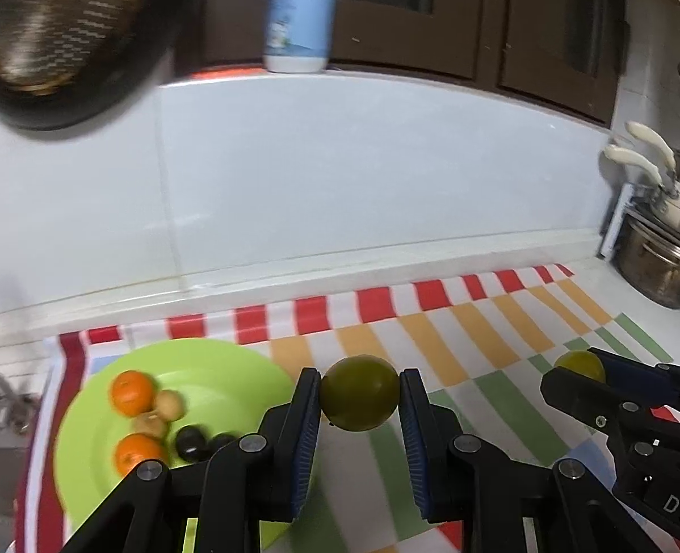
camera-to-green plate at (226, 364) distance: 29.0 centimetres.
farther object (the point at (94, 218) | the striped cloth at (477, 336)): The striped cloth at (477, 336).
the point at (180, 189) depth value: 28.3 centimetres.
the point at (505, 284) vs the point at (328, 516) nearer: The point at (328, 516).
